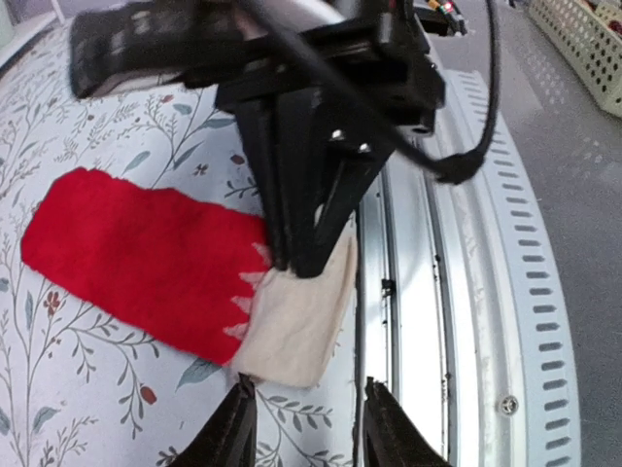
checking depth order, the cuff near x=296, y=321 or the surface at x=502, y=16 nearer the camera?

the cuff near x=296, y=321

Has the metal rail near x=437, y=292 got more than 30 cm of space between it and the camera?

no

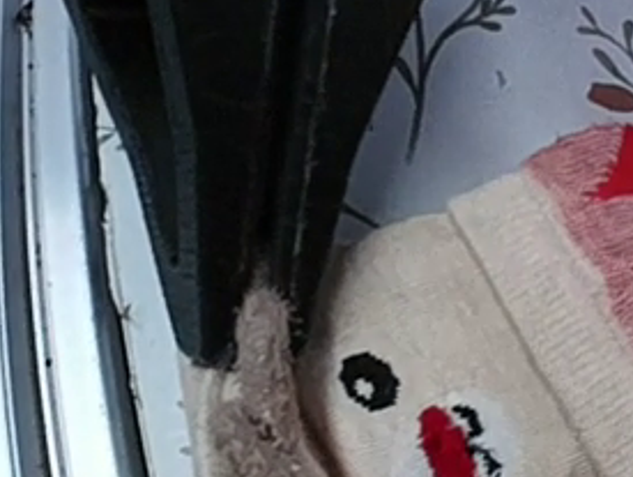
checking depth order, the surface at x=123, y=118 or the surface at x=268, y=77 nearer the camera?

the surface at x=268, y=77

Has the surface at x=302, y=54 got more than 5.3 cm of space between it and the camera?

yes

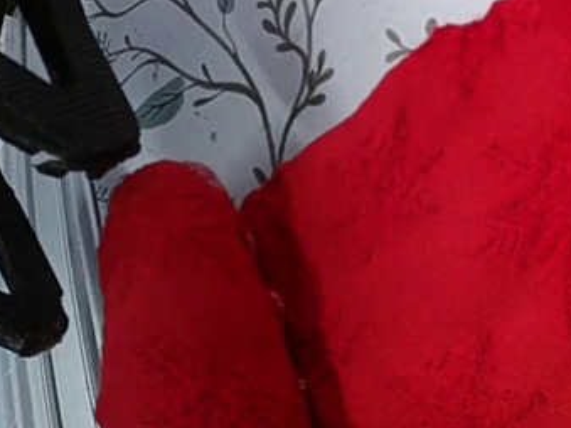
checking depth order, the surface at x=64, y=230 or the socks near x=197, y=383 nearer the camera?

the socks near x=197, y=383

Has the surface at x=138, y=48 got more than 8 cm of space between it and the camera?

yes

